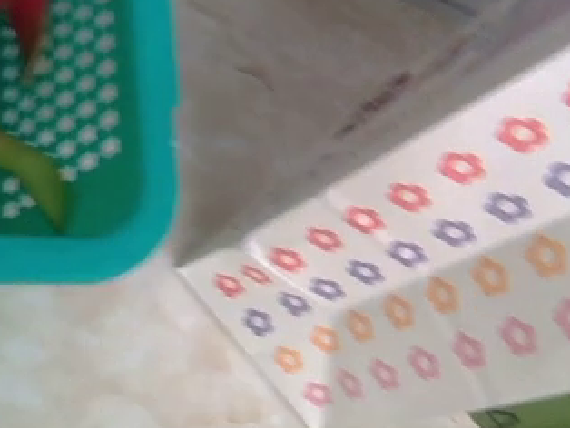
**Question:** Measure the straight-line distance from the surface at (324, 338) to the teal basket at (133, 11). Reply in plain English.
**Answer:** Straight-line distance, the surface at (324, 338) to the teal basket at (133, 11): 16.5 centimetres.

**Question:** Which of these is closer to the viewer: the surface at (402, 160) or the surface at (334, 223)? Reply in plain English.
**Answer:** The surface at (402, 160) and the surface at (334, 223) differ in depth, and the closer of them is the surface at (402, 160).

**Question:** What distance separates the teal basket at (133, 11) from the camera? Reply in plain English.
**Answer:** Relative to the camera, the teal basket at (133, 11) sits at a depth of 25.1 centimetres.

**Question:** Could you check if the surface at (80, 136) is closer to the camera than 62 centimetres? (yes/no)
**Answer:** Yes.

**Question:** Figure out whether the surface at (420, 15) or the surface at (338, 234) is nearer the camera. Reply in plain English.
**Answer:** Of the surface at (338, 234) and the surface at (420, 15), the lower depth value goes to the surface at (338, 234).

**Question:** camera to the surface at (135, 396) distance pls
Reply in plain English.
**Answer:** The surface at (135, 396) lies at roughly 31.4 centimetres from the camera.

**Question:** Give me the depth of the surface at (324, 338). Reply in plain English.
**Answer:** The surface at (324, 338) lies at roughly 32.7 centimetres from the camera.

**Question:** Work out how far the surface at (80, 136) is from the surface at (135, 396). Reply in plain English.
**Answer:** The distance from the surface at (80, 136) to the surface at (135, 396) is 12.0 centimetres.

